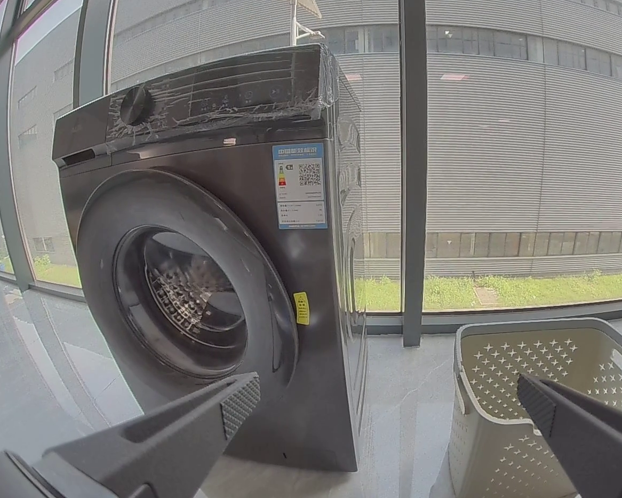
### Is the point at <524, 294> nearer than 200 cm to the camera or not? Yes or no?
Yes

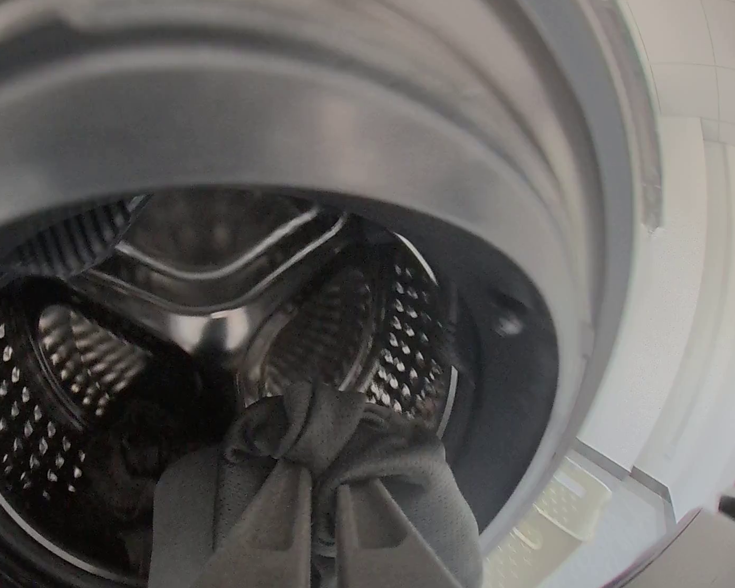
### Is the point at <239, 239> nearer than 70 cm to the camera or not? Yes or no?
Yes

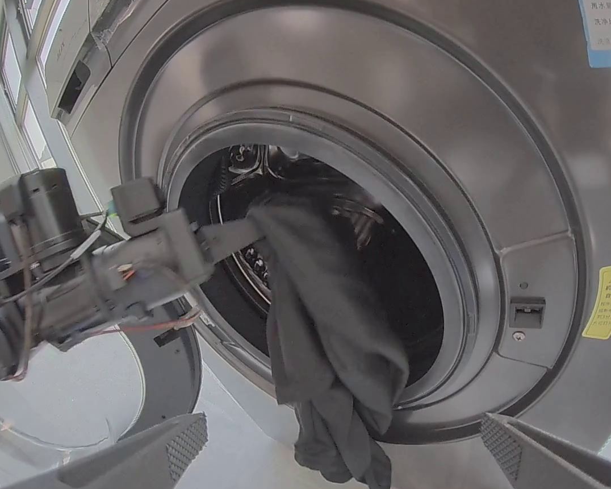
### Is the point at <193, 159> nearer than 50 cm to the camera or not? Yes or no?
Yes

